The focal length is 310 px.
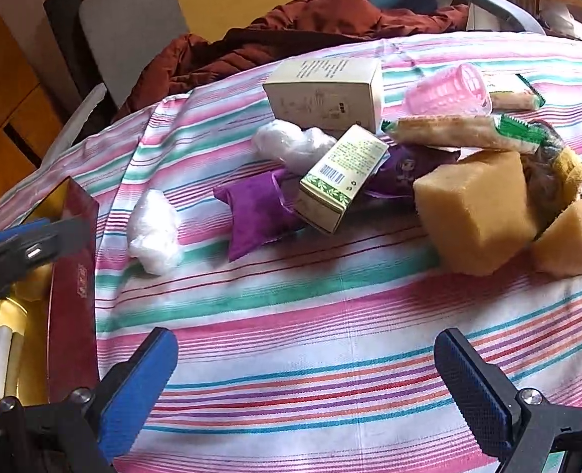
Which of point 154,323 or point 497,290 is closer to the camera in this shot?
point 497,290

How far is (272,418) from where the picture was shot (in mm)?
146

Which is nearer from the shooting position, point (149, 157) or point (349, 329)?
point (349, 329)

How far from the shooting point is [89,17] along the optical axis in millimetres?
681

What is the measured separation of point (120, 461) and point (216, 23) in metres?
1.003

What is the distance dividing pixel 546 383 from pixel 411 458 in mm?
83

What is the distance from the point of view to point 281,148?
225 millimetres

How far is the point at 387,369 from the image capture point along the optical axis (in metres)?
0.146

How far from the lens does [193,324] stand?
0.194 m

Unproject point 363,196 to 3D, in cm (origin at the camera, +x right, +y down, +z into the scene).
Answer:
(5.1, -2.8, 21.3)

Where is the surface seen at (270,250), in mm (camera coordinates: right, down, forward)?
(-14, 10, 211)

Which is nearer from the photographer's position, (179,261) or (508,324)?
(508,324)

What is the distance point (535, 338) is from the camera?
12.4cm

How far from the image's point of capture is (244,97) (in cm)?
34.9

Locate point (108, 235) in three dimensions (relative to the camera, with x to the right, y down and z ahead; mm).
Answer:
(-189, -1, 280)

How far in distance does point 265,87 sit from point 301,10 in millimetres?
340

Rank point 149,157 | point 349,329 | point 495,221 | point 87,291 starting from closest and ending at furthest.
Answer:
point 495,221 < point 349,329 < point 87,291 < point 149,157

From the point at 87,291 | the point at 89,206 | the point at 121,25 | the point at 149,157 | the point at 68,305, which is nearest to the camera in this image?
the point at 68,305

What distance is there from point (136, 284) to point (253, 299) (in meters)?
0.109

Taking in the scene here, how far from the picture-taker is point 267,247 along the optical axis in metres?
0.213

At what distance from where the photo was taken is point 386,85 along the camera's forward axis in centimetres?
28.7

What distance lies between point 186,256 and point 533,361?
0.244 metres

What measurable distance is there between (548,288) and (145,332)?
0.271 meters
